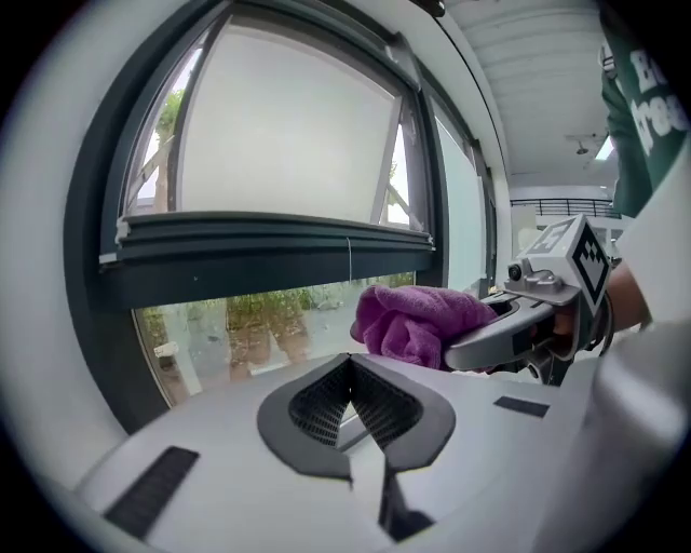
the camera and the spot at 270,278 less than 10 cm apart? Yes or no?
No.

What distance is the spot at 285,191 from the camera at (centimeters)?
Close to 41.3 cm.

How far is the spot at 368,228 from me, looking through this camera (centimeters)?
36.2 cm.

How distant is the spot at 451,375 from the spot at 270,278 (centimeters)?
Roughly 26.1 cm.

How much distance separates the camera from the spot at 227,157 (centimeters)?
Estimated at 30.1 cm.

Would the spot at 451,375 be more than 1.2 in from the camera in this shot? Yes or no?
Yes.

